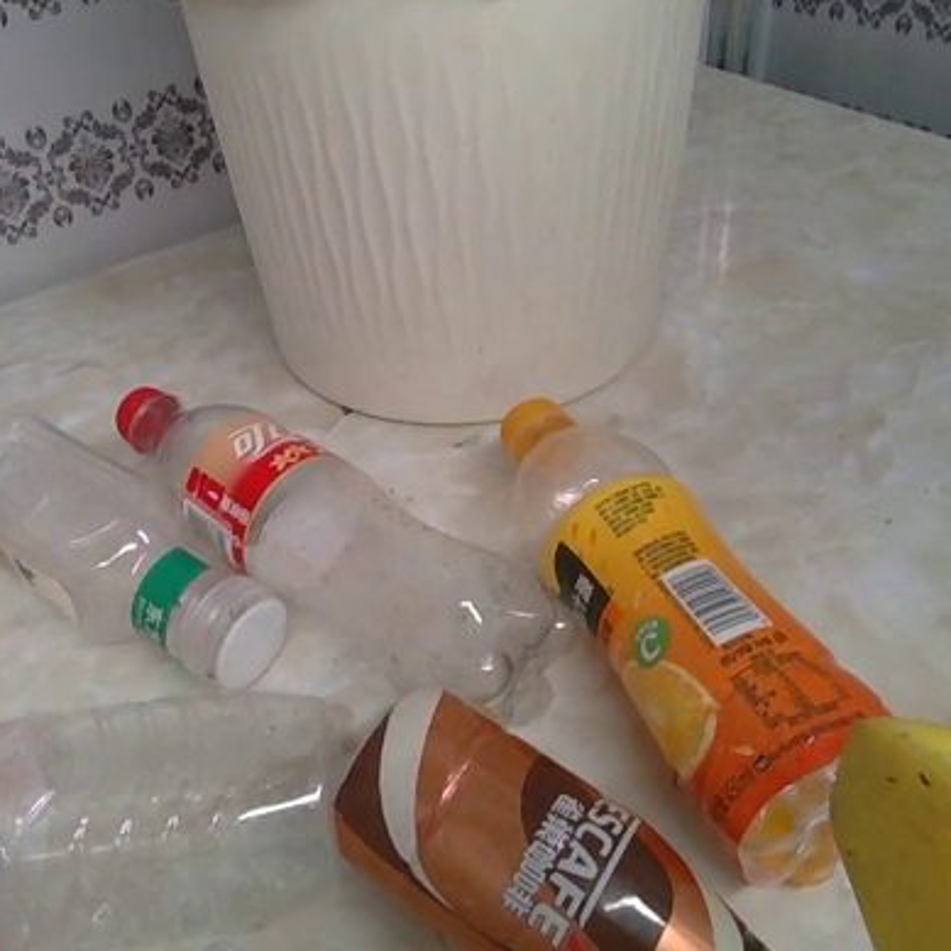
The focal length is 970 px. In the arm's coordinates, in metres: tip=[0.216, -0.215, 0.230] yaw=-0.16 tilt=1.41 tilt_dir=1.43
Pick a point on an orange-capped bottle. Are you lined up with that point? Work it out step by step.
Orange-capped bottle: pixel (746, 702)
Spot straight below the gripper: below the image
Offset right in the image ≈ 0.096 m
Offset up in the image ≈ 0.116 m
Image right, in the arm's axes = (cos(yaw), sin(yaw)) = (cos(-0.16), sin(-0.16)) = (0.987, -0.159)
Image up, in the arm's axes = (-sin(yaw), cos(yaw)) = (0.159, 0.987)
Move = offset right × image right + offset up × image up = 0.096 × (0.987, -0.159) + 0.116 × (0.159, 0.987) = (0.113, 0.099) m
Goal = tip + move = (0.216, -0.215) + (0.113, 0.099) = (0.329, -0.116) m
Length of the move = √(0.113² + 0.099²) = 0.150 m
Lined up (within 0.02 m)? 0.150 ≥ 0.02, so no
